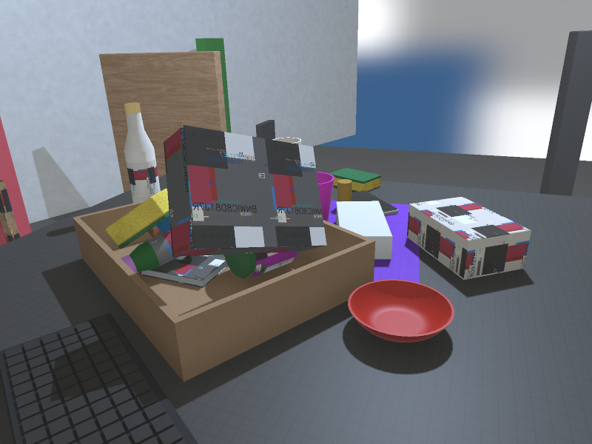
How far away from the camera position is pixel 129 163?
924 mm

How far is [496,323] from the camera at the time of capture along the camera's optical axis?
1.850 ft

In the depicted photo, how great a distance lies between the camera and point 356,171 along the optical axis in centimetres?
113.2

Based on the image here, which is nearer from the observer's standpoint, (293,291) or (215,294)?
(293,291)

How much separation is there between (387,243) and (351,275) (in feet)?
0.45

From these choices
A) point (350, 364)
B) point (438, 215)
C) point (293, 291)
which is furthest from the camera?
point (438, 215)

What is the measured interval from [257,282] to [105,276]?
0.22m

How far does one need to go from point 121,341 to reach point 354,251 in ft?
1.02

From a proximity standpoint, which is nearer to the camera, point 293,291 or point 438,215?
point 293,291

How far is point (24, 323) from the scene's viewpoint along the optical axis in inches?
23.37

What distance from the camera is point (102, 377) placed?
1.536 feet

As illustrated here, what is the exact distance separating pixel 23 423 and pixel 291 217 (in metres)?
0.37

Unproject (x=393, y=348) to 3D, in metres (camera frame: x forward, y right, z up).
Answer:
(0.524, 0.114, -0.149)

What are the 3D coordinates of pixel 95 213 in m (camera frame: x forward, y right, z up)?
(0.759, -0.342, 0.014)

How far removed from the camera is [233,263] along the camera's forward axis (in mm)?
677

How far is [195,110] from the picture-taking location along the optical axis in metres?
2.35

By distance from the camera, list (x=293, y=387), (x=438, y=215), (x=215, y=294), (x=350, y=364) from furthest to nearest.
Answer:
1. (x=438, y=215)
2. (x=215, y=294)
3. (x=350, y=364)
4. (x=293, y=387)

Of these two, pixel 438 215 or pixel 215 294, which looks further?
pixel 438 215

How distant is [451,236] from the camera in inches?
26.77

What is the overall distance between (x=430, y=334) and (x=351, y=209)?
1.215 feet

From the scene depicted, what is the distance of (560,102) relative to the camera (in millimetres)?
2244

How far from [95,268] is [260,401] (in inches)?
15.50

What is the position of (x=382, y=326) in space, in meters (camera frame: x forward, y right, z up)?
(0.558, 0.109, -0.131)
